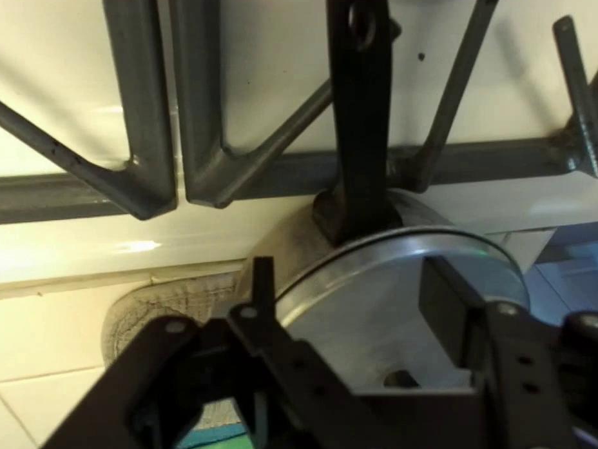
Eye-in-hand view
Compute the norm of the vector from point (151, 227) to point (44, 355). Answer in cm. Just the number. 12.0
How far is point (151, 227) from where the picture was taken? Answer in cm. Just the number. 23.7
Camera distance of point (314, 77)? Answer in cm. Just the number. 23.5
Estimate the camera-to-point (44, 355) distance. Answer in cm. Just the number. 27.9
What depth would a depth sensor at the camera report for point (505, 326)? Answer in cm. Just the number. 12.1
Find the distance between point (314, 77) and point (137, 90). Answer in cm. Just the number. 9.0
